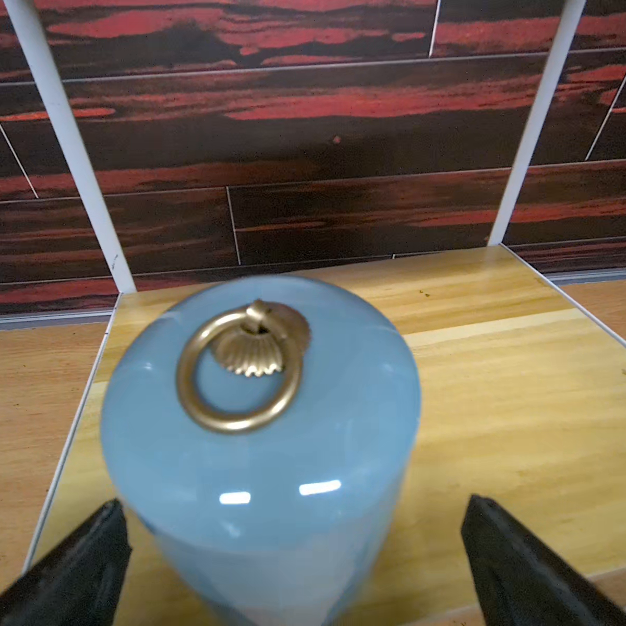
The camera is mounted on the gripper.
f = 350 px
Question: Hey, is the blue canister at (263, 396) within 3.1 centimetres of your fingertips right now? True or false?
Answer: false

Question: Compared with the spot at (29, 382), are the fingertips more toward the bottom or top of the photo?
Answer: bottom

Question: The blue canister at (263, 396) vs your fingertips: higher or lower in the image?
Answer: higher

